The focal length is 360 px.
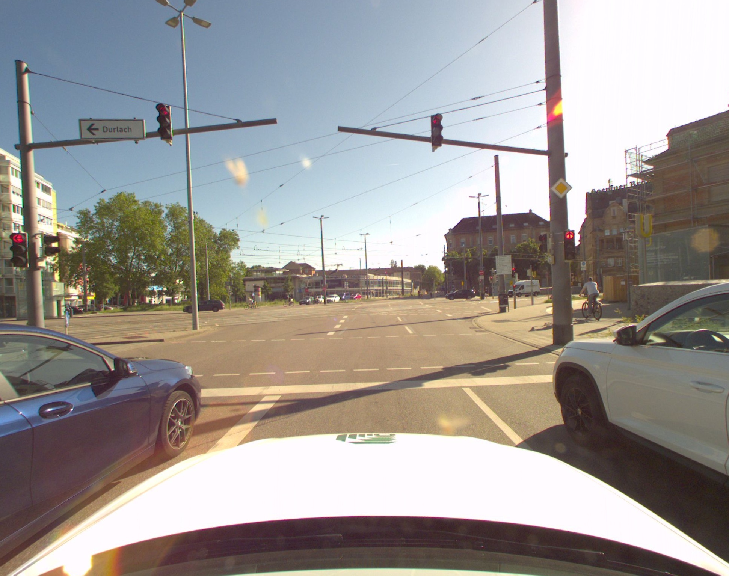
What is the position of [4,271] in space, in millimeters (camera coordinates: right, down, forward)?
(-52583, -2304, 52539)

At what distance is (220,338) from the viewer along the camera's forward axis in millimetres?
13878

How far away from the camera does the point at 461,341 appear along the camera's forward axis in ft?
38.0

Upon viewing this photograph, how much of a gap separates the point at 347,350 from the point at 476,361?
3669 millimetres

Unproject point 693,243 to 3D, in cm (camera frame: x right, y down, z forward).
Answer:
(1766, -237, 1986)

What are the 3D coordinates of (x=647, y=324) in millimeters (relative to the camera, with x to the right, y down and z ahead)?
(2251, 289, 2923)

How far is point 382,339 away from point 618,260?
288 feet

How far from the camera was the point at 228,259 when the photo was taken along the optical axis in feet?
243

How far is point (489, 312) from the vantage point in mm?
25129

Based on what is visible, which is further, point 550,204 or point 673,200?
point 673,200

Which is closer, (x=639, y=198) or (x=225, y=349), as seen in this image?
(x=225, y=349)

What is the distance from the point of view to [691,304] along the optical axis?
2712 mm

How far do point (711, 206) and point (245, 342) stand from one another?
32532 millimetres

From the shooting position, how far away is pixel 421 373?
278 inches

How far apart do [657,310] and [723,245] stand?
2375cm

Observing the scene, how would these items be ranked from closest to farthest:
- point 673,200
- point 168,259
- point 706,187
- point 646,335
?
point 646,335 < point 706,187 < point 673,200 < point 168,259

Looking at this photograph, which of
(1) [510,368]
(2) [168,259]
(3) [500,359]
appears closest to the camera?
(1) [510,368]

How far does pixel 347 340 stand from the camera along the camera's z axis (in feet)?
40.9

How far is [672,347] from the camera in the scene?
2.62 m

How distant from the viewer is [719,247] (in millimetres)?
19447

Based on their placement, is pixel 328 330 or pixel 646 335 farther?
pixel 328 330

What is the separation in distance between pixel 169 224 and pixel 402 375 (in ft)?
252

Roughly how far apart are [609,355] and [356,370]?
4.83 meters
